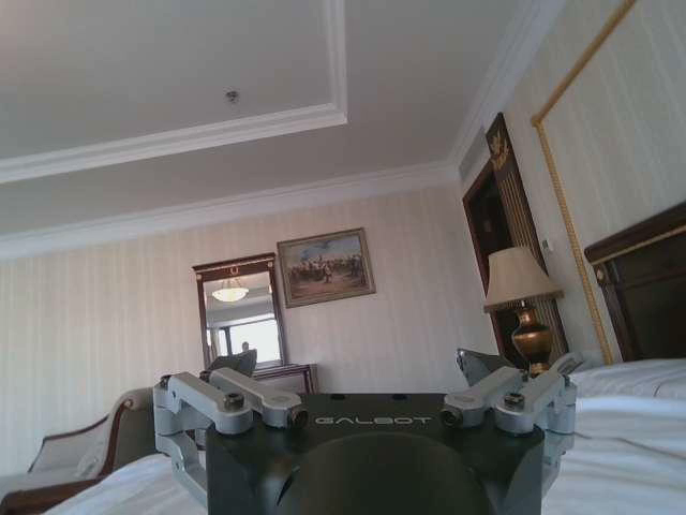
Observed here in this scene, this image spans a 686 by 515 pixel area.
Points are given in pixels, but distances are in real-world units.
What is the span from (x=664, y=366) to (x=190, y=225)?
3468mm

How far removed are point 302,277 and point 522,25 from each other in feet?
7.77

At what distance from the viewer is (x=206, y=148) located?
2.91 metres

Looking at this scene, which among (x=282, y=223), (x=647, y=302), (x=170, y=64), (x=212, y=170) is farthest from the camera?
(x=282, y=223)

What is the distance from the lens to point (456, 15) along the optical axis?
6.981 ft

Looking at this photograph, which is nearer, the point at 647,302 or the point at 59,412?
the point at 647,302

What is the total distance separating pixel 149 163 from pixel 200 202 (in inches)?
31.32

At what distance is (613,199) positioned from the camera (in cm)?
173.6

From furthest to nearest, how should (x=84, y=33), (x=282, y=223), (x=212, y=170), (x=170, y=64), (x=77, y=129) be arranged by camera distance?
(x=282, y=223) > (x=212, y=170) > (x=77, y=129) > (x=170, y=64) > (x=84, y=33)

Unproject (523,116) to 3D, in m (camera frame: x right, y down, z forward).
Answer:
(1.061, -0.823, 2.389)

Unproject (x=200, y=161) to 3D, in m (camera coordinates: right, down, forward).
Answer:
(-1.011, -0.726, 3.083)

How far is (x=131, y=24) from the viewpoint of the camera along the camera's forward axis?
1.99 meters

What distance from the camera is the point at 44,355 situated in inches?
139.47

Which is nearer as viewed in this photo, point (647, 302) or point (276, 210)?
point (647, 302)

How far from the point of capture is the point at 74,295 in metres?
3.65

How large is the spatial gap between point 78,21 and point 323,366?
2.72 m

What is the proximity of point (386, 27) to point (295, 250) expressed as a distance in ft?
6.57

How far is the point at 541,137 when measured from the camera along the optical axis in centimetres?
221.2

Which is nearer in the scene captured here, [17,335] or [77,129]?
[77,129]

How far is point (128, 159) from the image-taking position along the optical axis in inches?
113.47

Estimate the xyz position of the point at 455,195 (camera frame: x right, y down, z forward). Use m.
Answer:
(1.042, -0.574, 3.748)

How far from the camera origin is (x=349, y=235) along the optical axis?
12.124ft

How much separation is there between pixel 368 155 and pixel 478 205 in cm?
103.3
